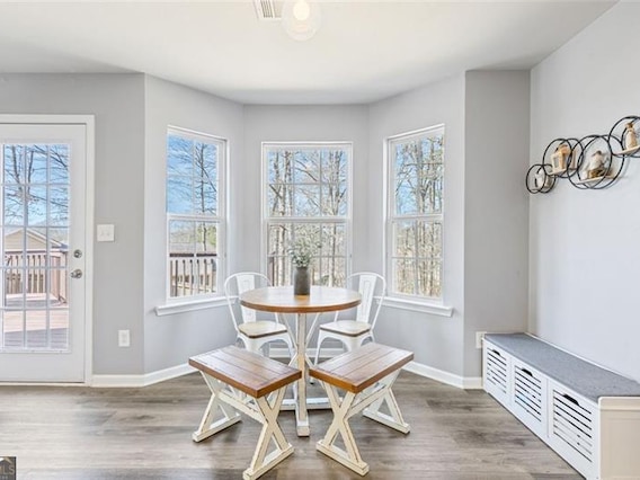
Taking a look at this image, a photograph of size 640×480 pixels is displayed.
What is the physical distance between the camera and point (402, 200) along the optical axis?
10.4 feet

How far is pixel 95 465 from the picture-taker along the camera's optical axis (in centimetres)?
169

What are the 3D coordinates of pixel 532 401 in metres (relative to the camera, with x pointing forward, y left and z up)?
(2.09, -1.27, -0.97)

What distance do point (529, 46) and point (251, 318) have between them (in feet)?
9.36

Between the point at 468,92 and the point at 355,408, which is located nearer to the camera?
the point at 355,408

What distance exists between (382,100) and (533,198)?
1541mm

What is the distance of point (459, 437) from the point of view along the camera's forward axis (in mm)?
2012

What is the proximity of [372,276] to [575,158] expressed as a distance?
1.64 m

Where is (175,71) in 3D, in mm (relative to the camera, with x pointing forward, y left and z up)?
(2601, 1131, 1314)

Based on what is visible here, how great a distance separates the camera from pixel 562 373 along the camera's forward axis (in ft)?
6.33

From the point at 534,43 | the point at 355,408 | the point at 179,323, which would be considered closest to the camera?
the point at 355,408

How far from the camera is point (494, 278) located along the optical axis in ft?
8.83

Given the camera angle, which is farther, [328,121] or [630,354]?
[328,121]

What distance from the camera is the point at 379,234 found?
3227 millimetres

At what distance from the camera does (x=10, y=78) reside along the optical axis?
258 cm

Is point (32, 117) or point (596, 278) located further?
point (32, 117)

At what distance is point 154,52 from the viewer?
2324 mm

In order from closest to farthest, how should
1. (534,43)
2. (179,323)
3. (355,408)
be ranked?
(355,408) → (534,43) → (179,323)

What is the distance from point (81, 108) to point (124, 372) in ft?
6.95

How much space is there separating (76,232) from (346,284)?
2.34 meters

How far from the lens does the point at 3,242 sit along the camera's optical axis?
2583mm

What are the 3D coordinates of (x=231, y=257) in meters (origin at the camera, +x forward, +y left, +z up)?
(3.21, 0.85, -0.17)

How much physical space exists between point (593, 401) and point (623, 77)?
5.62 ft
